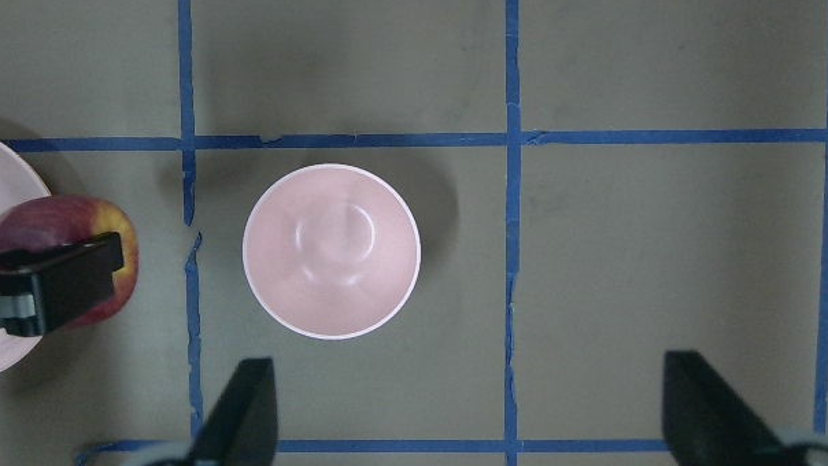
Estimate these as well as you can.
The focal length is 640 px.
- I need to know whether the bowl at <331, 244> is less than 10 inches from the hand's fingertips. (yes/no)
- No.
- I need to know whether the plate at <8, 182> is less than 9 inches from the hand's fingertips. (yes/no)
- No.
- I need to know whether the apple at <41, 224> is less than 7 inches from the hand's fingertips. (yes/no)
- No.
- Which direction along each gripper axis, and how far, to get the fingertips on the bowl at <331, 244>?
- Left: 3.1 inches / down: 2.1 inches / forward: 12.2 inches.
